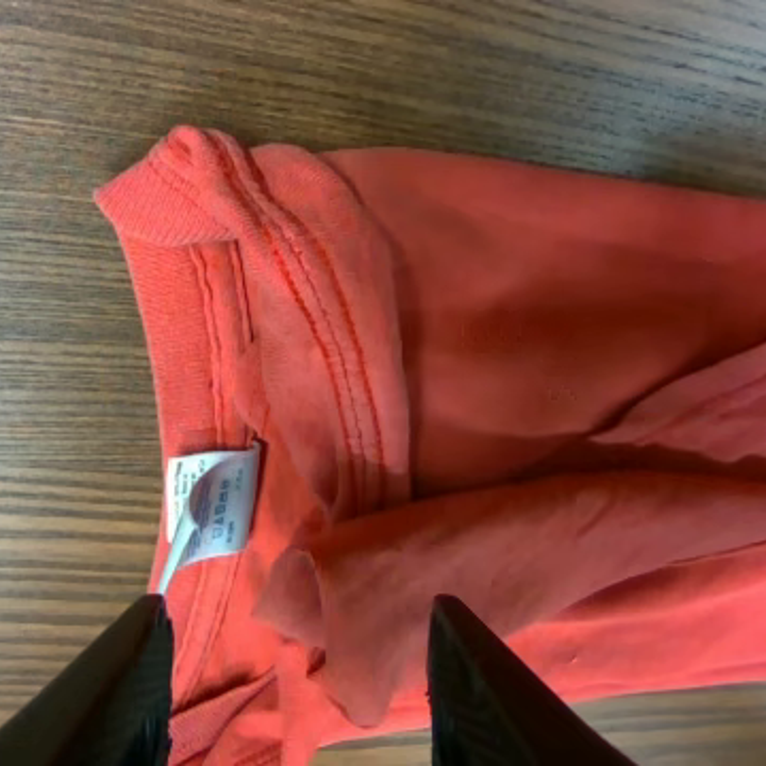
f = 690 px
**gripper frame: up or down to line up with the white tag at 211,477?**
Down.

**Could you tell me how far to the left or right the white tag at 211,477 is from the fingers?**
Left by 2.2 cm.

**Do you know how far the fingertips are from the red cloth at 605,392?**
13.0 cm.

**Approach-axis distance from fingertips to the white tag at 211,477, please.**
7.4 cm.

